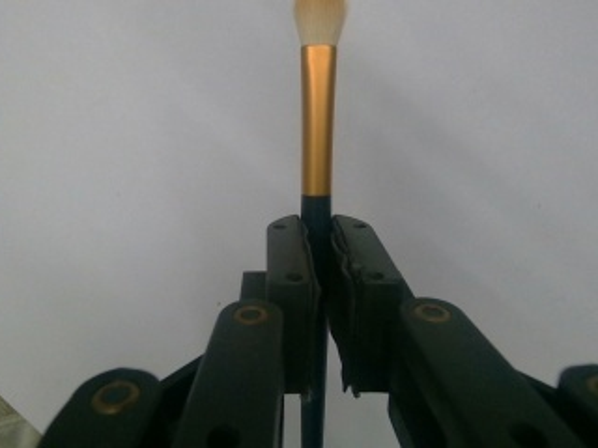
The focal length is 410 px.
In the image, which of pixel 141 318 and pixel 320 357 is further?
pixel 141 318

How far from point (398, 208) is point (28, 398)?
0.553 feet

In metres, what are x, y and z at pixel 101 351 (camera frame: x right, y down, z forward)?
(-0.080, 0.052, 0.160)

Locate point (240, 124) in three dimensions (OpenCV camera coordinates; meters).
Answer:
(-0.024, -0.041, 0.167)

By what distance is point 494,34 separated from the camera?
17.2 centimetres

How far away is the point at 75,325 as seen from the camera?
0.160 m

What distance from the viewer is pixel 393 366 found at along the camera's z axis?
7.6 cm

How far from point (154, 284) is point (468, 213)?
0.130 m

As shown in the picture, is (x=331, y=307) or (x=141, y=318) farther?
(x=141, y=318)

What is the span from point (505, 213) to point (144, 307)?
0.151 metres

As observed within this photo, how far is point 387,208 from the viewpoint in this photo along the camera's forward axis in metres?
0.167

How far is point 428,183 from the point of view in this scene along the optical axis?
0.551ft

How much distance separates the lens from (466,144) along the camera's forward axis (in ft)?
0.556

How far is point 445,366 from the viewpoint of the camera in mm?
58

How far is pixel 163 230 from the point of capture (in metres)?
0.163

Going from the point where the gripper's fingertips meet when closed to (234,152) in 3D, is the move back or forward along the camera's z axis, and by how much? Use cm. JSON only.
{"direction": "forward", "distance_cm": 5.3}

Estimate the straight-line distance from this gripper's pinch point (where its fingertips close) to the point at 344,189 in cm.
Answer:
6.0

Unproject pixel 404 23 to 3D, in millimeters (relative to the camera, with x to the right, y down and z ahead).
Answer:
(44, -84, 171)

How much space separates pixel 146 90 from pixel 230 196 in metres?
0.057

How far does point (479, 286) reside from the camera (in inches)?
6.56

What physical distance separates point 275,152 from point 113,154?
0.219 feet

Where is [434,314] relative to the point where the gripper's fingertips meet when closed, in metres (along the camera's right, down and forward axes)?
(0.020, 0.009, -0.042)

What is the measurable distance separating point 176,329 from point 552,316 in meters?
0.151

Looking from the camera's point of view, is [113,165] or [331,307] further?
[113,165]

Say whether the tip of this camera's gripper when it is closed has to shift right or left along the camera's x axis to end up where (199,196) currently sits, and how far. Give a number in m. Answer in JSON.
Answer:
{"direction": "left", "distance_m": 0.044}
